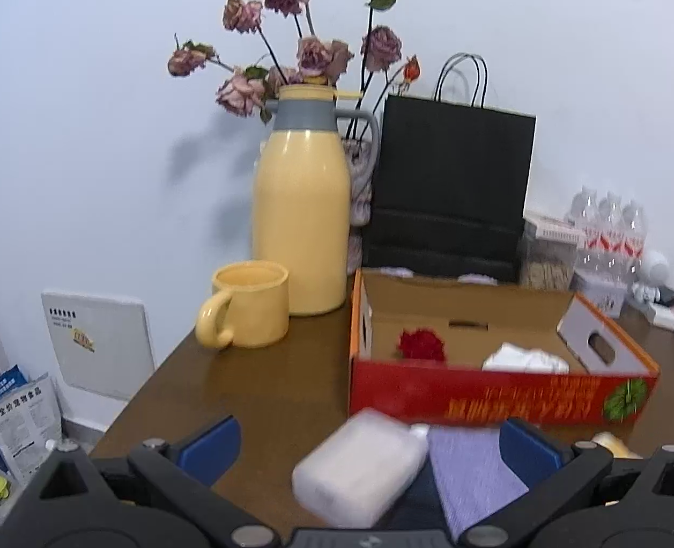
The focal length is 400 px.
What distance is the red box @ (499, 394) from the camera at?
(A) 31.6 cm
(B) 17.3 cm
(A) 31.6 cm
i need the depth for the brown table @ (274, 383)
(A) 64.7 cm
(B) 105.7 cm
(C) 39.6 cm
(D) 172.6 cm
(C) 39.6 cm
Let me check the distance from the point at (93, 489) to the brown table @ (274, 383).
(A) 62.2 cm
(B) 34.0 cm
(C) 18.6 cm
(B) 34.0 cm
